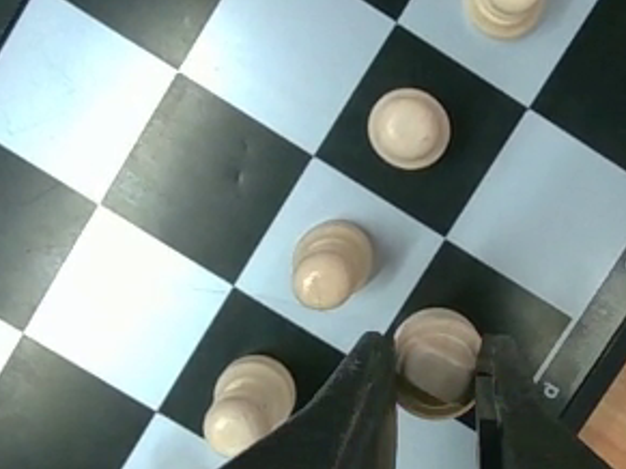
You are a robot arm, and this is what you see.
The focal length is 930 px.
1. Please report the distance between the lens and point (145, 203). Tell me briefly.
Depth: 7.7 in.
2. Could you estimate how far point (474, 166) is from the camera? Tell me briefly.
Close to 7.4 in.
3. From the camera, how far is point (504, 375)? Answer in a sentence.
That's 4.7 in.
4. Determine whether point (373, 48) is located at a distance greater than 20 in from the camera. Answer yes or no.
No.
